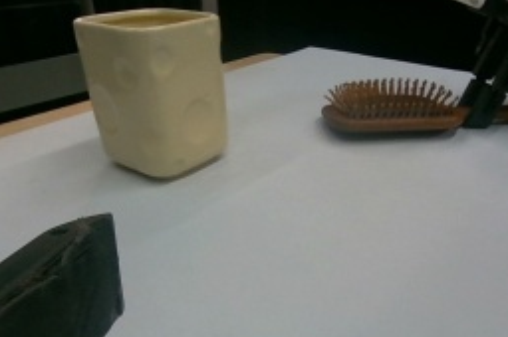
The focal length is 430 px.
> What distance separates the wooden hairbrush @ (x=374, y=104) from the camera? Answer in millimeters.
417 millimeters.
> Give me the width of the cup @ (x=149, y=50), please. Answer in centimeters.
9.7 centimeters.
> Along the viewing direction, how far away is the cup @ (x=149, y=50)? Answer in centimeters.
27.4 centimeters.
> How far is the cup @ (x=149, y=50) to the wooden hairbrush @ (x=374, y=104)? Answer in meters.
0.222 meters.
